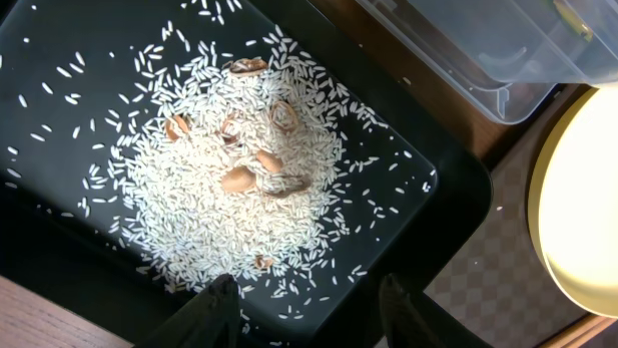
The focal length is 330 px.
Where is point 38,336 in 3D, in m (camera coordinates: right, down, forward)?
(-0.167, 0.100, 0.197)

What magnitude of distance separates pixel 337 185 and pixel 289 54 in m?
0.08

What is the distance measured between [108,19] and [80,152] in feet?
0.24

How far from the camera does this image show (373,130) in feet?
0.66

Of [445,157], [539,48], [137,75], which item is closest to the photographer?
[539,48]

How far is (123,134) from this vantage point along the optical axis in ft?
0.59

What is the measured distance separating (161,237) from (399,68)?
0.575 feet

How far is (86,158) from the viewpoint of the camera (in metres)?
0.18

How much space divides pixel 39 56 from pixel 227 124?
10.1 cm

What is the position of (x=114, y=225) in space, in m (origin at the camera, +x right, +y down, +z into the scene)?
(-0.114, 0.030, 0.188)

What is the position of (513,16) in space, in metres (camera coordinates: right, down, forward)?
(0.092, -0.071, 0.145)

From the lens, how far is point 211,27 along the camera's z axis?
175 mm

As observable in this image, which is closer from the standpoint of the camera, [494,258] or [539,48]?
[539,48]

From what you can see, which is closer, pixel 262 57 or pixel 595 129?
pixel 262 57

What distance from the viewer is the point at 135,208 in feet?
0.61

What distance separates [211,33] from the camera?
175 mm

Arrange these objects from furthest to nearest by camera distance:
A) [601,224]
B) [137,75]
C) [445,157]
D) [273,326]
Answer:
[601,224] > [273,326] > [445,157] > [137,75]

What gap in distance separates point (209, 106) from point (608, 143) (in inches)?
10.60

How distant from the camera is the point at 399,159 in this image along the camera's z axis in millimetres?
207

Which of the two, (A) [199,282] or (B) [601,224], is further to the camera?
(B) [601,224]

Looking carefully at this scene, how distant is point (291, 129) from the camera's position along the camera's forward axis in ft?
0.62

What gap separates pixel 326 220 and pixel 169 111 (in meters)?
0.11

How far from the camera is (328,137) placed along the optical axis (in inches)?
7.70
